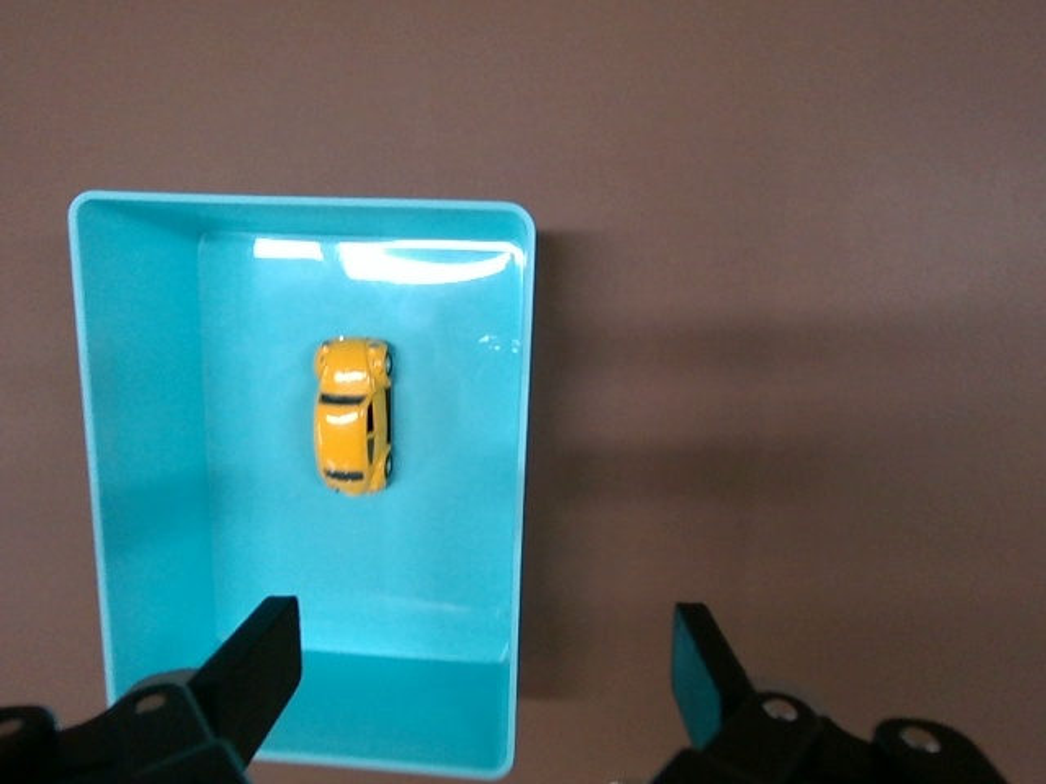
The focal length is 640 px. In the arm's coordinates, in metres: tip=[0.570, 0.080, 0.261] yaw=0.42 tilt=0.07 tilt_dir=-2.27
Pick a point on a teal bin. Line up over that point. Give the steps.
Teal bin: at (458, 490)
Where the gripper would land: (537, 443)
Gap right in the picture ≈ -0.055 m
Gap up in the picture ≈ -0.033 m
Picture right, in the arm's axes = (cos(yaw), sin(yaw)) = (cos(0.42), sin(0.42)) = (0.913, 0.408)
Picture up, in the arm's axes = (-sin(yaw), cos(yaw)) = (-0.408, 0.913)
Move = gap right * picture right + gap up * picture up = -0.055 * (0.913, 0.408) + (-0.033) * (-0.408, 0.913) = (-0.037, -0.053) m
Goal = tip + move = (0.570, 0.080) + (-0.037, -0.053) = (0.533, 0.027) m
Distance to move = sqrt((-0.037)^2 + (-0.053)^2) = 0.065 m
Lined up before the move (within 0.02 m)? 0.065 >= 0.02, so no
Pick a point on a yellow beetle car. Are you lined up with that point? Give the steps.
Yellow beetle car: at (353, 415)
Where the gripper would land: (537, 443)
Gap right in the picture ≈ -0.113 m
Gap up in the picture ≈ 0.025 m
Picture right, in the arm's axes = (cos(yaw), sin(yaw)) = (cos(0.42), sin(0.42)) = (0.913, 0.408)
Picture up, in the arm's axes = (-sin(yaw), cos(yaw)) = (-0.408, 0.913)
Move = gap right * picture right + gap up * picture up = -0.113 * (0.913, 0.408) + 0.025 * (-0.408, 0.913) = (-0.113, -0.023) m
Goal = tip + move = (0.570, 0.080) + (-0.113, -0.023) = (0.457, 0.057) m
Distance to move = sqrt((-0.113)^2 + (-0.023)^2) = 0.115 m
Lined up (within 0.02 m)? 0.115 >= 0.02, so no
